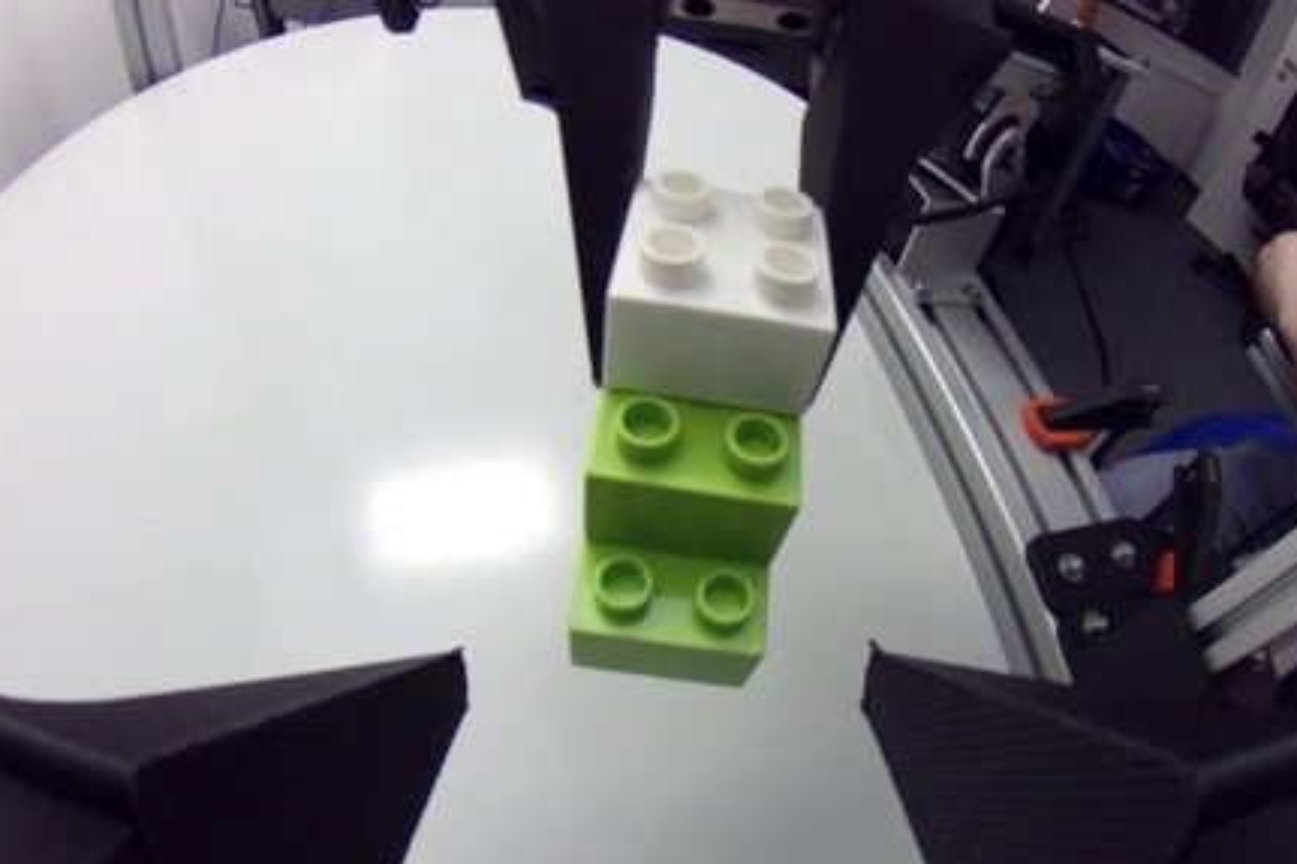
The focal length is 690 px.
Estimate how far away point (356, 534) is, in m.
0.289
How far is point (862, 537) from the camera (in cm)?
32.0
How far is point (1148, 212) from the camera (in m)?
2.222
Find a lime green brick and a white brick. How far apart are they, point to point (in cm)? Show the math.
Lime green brick: pixel (669, 612), depth ≈ 10.8 cm
White brick: pixel (723, 326), depth ≈ 9.0 cm
Offset across the image ≈ 4.2 cm
Depth offset = 10.8 − 9.0 = 1.8 cm
Total distance = √(offset across the image² + depth offset²) = √(4.2² + 1.8²) = 4.6 cm
